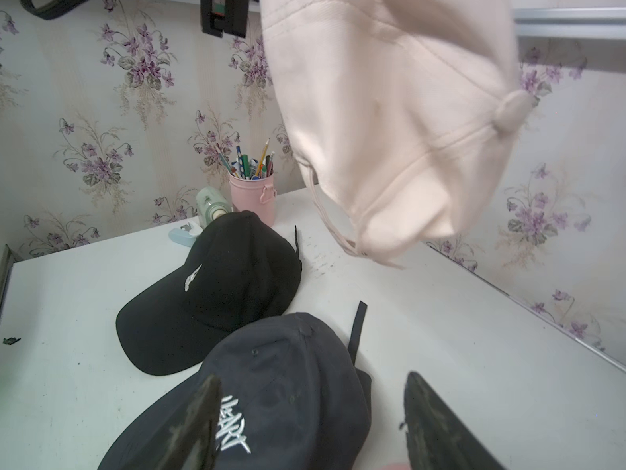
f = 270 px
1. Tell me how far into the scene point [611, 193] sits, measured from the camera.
39.9 centimetres.
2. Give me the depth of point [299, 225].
62.2 centimetres.
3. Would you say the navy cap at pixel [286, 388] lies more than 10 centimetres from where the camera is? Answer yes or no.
Yes.
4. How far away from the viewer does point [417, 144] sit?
15.8 centimetres.
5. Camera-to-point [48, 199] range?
49.6 centimetres.
